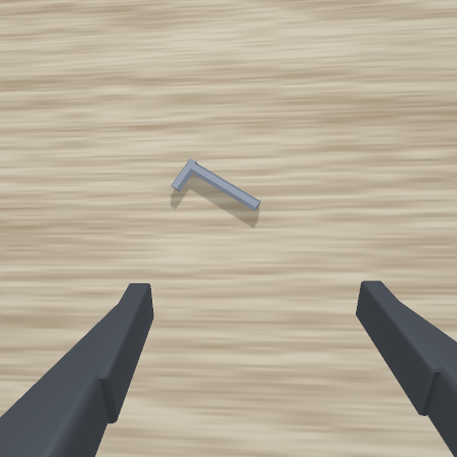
left or right from the jaws to the hex key at (214, 182): Left
the point at (55, 274) lateral position vs fingertips: Left: 110 mm
gripper-frame offset to the point at (258, 454): Right: 4 mm; down: 95 mm; forward: 8 mm
the point at (88, 139) fingertip range: 151 mm
wrist cam up-down from the gripper's centerline to the hex key at (214, 182): Up: 24 mm
forward gap from the jaw tips along the approach axis to the hex key at (214, 182): 76 mm
forward TCP travel left to the point at (55, 274): 62 mm
